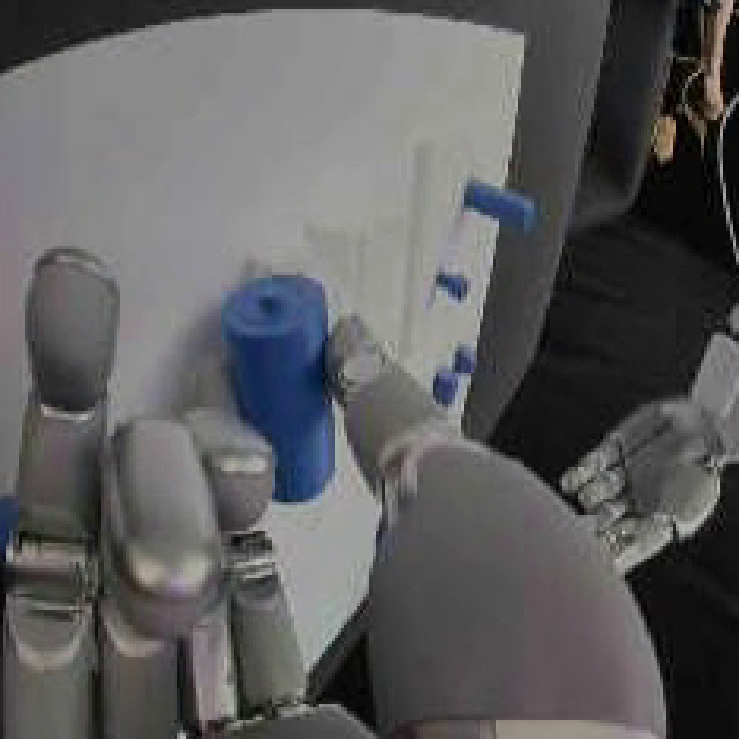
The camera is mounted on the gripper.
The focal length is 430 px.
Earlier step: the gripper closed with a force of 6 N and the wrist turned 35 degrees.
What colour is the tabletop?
The tabletop is white.
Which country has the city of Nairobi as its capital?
Nairobi is the capital of Kenya.
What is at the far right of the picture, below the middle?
It is a second robotic hand.
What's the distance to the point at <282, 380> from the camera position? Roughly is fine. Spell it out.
One hundred twenty-seven millimetres
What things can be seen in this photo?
The photo shows two grey robotic hands, a large blue cylindrical object, several small blue pieces, a white tabletop and a cable.
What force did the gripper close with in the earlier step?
The gripper closed with a force of 6 N.
